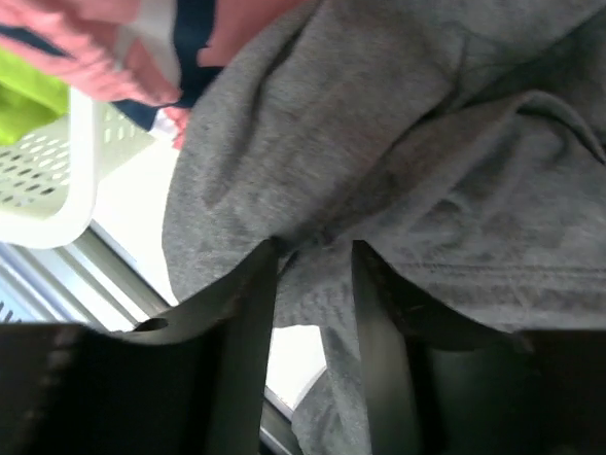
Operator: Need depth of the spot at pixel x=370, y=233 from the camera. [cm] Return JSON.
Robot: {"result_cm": 17.4}
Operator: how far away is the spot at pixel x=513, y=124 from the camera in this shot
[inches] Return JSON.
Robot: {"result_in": 6.8}
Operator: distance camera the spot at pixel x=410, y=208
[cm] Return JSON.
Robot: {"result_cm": 16.8}
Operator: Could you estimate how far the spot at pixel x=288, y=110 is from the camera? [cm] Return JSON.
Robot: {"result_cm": 14.6}
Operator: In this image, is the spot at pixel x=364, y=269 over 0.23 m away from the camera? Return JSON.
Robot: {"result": false}
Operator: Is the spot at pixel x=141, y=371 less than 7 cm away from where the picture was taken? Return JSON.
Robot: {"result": true}
